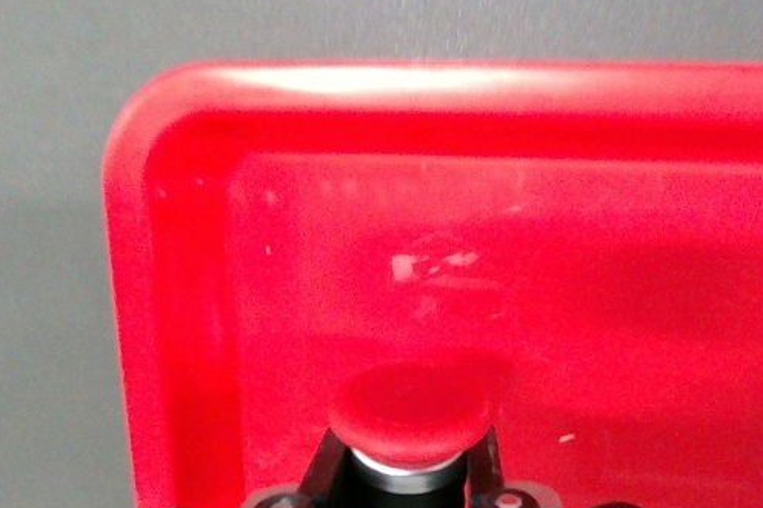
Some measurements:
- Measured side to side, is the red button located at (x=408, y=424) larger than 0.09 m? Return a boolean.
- false
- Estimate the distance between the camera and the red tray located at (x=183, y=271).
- 0.187 m or so.
